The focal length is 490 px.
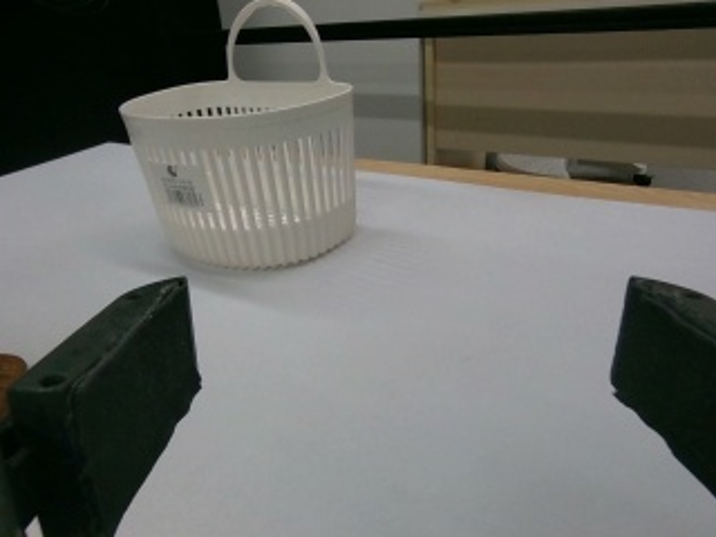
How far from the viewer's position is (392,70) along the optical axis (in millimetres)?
1457

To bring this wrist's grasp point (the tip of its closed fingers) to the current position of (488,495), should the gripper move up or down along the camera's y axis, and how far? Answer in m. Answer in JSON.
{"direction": "down", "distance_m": 0.071}

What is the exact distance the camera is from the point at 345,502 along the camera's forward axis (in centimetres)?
16.8

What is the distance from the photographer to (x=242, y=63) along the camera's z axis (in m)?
1.692

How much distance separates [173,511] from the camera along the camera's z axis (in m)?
0.170

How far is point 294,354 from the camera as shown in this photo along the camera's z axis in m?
0.241

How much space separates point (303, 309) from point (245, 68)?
1635mm

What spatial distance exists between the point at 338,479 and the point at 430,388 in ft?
0.192

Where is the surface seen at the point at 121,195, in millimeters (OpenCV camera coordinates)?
(-229, -71, 473)

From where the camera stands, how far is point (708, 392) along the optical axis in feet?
0.232

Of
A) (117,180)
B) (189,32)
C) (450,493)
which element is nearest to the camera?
(450,493)

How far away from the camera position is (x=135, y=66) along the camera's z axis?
150.2 centimetres

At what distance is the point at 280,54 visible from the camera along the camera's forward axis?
1610mm

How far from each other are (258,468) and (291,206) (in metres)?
0.161

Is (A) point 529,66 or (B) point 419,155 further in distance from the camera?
(B) point 419,155

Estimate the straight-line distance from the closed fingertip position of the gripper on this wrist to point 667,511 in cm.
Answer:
12.3

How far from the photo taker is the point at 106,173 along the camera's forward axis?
1.801ft

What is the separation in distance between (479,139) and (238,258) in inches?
50.75

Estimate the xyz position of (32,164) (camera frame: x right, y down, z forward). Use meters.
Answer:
(-0.927, -0.297, 1.382)

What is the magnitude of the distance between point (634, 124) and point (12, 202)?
133.6cm

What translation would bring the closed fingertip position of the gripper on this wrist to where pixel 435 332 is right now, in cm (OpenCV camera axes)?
(3.0, 2.6, 13.4)

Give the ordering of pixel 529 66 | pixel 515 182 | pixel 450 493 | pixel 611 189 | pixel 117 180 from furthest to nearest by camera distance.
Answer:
pixel 529 66 → pixel 117 180 → pixel 515 182 → pixel 611 189 → pixel 450 493

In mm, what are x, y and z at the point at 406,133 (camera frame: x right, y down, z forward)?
(153, -427, 1532)

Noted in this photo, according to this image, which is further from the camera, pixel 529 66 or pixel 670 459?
pixel 529 66

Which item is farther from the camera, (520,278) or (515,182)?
(515,182)

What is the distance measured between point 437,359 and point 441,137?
1379 mm

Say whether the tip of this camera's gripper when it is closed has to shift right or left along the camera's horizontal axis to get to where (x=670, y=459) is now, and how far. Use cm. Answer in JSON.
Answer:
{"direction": "right", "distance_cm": 10.1}
